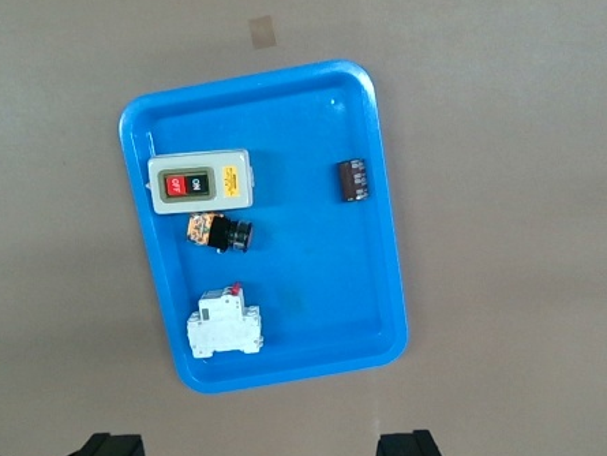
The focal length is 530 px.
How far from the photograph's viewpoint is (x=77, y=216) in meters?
0.580

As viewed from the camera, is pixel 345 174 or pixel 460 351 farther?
pixel 460 351

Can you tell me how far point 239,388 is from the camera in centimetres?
59.1

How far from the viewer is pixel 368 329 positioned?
1.998 ft

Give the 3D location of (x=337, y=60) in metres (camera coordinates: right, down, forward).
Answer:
(0.034, -0.166, 0.540)

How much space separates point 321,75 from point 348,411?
0.386 m

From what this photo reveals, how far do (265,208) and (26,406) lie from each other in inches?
14.86

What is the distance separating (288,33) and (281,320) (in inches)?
12.21

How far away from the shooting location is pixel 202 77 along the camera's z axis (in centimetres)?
55.9

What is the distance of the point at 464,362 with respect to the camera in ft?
2.039

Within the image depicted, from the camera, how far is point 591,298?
61.2 centimetres

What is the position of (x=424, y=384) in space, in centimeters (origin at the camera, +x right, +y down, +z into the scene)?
(14.5, 18.8, 62.5)

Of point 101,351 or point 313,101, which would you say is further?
point 101,351

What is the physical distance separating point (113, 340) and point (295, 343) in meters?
0.212

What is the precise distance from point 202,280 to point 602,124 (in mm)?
468

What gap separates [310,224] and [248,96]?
150 mm

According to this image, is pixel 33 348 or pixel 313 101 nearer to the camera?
pixel 313 101

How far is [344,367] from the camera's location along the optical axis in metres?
0.588

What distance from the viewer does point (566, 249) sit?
1.972ft

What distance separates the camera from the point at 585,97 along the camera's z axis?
0.573m

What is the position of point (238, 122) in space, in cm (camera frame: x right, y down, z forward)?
(-7.0, -11.1, 56.7)
